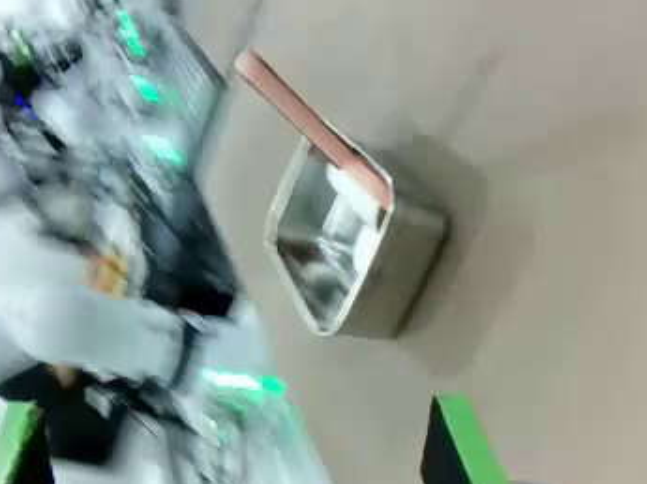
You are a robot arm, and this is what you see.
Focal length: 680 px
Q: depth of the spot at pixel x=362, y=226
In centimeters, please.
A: 59.1 cm
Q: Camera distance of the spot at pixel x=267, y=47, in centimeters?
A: 98.2 cm
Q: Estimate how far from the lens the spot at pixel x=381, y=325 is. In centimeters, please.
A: 48.4 cm
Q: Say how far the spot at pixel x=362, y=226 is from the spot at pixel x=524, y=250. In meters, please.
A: 0.209 m
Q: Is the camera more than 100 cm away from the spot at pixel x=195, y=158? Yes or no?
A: Yes
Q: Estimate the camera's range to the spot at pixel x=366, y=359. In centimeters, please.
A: 53.1 cm
